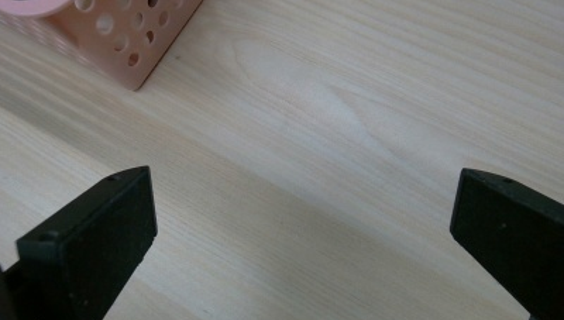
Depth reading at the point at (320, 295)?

~6.3 inches

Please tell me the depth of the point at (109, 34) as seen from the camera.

~5.6 inches

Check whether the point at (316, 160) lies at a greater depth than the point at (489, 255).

yes

